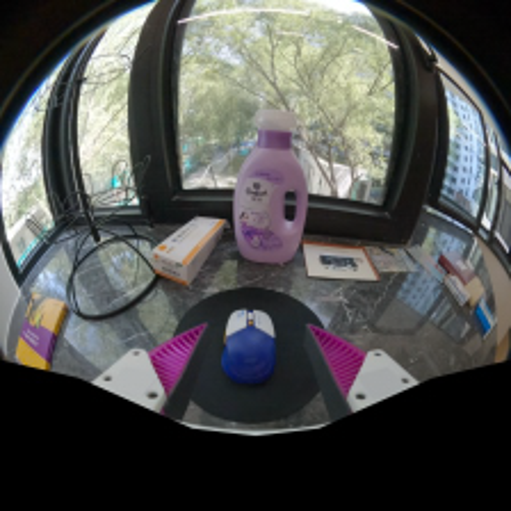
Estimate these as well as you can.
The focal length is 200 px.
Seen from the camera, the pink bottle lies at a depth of 277 millimetres.
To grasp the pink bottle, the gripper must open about 111 millimetres.
